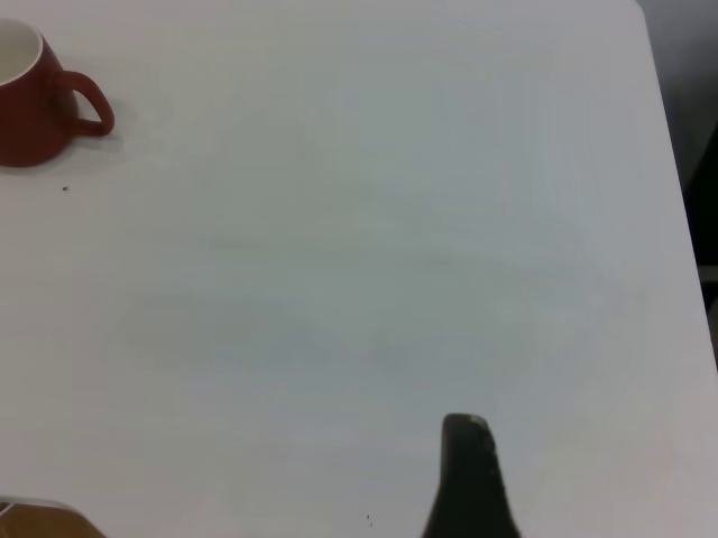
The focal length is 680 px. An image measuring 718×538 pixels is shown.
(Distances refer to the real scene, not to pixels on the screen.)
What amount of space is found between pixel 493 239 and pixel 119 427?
30.6 centimetres

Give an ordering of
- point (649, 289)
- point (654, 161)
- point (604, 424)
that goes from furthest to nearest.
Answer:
point (654, 161) > point (649, 289) > point (604, 424)

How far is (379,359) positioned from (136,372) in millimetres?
169

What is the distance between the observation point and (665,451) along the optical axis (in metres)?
0.460

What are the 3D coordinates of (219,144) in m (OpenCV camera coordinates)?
(-0.112, -0.110, 0.574)

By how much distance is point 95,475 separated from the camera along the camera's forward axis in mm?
440

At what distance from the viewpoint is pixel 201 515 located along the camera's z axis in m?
0.430

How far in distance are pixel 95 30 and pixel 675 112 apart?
28.30 inches

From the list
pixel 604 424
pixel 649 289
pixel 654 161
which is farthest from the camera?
pixel 654 161

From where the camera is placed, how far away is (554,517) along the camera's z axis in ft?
1.432

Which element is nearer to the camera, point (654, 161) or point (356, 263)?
point (356, 263)

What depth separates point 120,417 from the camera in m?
0.458

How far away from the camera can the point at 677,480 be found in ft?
1.477

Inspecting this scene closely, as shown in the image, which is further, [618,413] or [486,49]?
[486,49]

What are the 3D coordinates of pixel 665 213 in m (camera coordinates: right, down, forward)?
(0.252, -0.049, 0.554)

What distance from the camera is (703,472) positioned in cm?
45.3

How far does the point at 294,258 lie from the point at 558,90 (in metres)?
0.290

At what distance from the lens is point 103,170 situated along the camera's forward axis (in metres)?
0.557

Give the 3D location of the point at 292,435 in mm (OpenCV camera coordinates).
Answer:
(-40, 107, 456)

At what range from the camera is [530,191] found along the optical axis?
56.0 cm

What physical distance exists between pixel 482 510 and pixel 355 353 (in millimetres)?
394

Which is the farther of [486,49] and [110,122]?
[486,49]

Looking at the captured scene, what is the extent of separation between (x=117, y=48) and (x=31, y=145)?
0.143 metres
